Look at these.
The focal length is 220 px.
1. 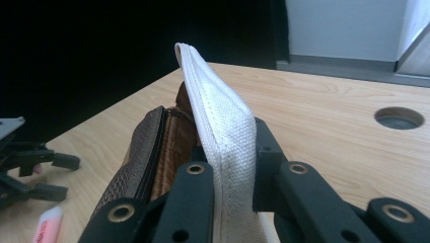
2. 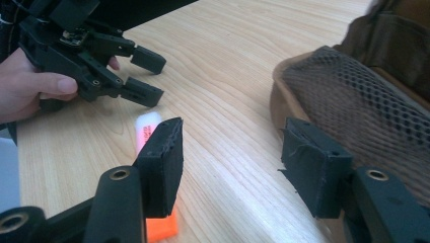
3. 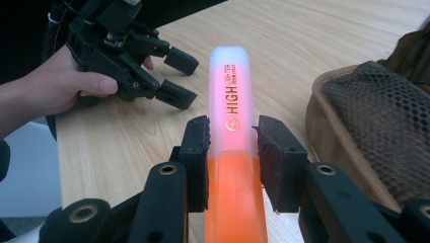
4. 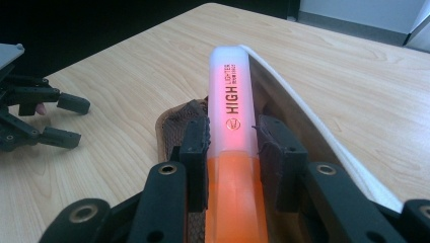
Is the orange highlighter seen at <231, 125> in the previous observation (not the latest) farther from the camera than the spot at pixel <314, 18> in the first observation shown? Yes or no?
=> no
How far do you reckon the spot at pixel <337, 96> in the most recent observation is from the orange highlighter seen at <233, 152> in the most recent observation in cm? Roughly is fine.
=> 26 centimetres
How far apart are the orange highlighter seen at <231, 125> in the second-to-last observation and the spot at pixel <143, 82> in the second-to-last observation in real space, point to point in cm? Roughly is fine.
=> 15 centimetres
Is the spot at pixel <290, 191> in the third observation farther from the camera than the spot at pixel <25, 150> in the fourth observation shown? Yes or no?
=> no
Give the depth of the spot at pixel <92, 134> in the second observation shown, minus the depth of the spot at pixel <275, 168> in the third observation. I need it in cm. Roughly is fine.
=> 16 centimetres
